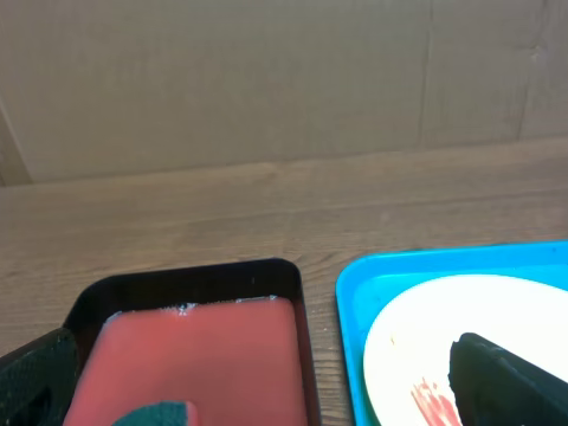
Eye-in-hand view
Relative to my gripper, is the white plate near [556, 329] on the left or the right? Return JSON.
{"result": "right"}
